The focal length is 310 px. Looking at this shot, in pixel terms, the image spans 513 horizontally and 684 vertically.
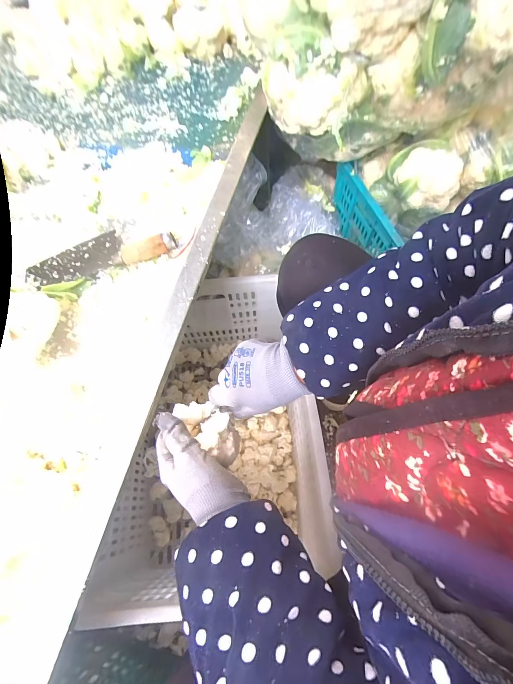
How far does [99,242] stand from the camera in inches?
20.64

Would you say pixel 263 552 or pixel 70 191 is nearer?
pixel 263 552

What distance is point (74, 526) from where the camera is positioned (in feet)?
1.09

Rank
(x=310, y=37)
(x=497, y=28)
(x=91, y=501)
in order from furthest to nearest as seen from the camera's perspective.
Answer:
(x=310, y=37), (x=497, y=28), (x=91, y=501)

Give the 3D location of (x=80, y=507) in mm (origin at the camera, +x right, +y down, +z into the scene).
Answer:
(-196, 184, 344)

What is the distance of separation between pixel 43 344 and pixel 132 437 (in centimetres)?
20.4

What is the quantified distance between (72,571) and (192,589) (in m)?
0.15

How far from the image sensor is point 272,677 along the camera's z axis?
194mm

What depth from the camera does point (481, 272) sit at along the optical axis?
0.23 metres

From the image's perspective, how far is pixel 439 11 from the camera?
41.4cm

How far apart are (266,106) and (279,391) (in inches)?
23.55

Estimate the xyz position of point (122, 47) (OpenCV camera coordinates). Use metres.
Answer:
(-0.321, -0.707, 0.743)

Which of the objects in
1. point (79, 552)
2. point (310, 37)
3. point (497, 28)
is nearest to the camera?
point (79, 552)

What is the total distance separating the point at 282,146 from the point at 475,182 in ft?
1.56

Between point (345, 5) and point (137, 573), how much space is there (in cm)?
93.0

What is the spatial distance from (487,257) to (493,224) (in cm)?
2.3

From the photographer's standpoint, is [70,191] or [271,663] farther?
[70,191]

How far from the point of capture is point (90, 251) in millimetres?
520

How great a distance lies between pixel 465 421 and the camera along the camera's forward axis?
145mm

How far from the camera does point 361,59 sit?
1.621 feet

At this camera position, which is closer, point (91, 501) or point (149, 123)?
point (91, 501)

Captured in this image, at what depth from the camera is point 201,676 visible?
0.22 m

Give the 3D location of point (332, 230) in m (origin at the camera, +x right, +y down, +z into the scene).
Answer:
(0.197, -0.287, 0.798)
